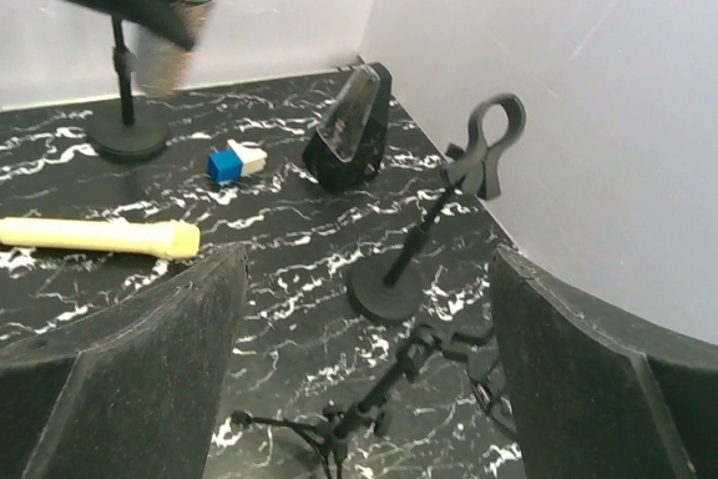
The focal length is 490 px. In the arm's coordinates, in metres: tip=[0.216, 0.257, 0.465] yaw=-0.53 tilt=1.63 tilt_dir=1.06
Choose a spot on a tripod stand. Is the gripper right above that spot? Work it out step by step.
Tripod stand: pixel (327, 437)
Spot straight below the gripper: below the image
Error right in the image ≈ 0.073 m
Error up in the image ≈ 0.067 m
Image right, in the arm's axes = (cos(yaw), sin(yaw)) = (cos(-0.53), sin(-0.53)) = (0.863, -0.506)
Image up, in the arm's axes = (-sin(yaw), cos(yaw)) = (0.506, 0.863)
Move = error right · image right + error up · image up = 0.073 · (0.863, -0.506) + 0.067 · (0.506, 0.863) = (0.097, 0.021) m
New position = tip + move = (0.216, 0.257) + (0.097, 0.021) = (0.313, 0.278) m
Length of the move = √(0.097² + 0.021²) = 0.099 m
Lined up (within 0.02 m)? 0.099 ≥ 0.02, so no
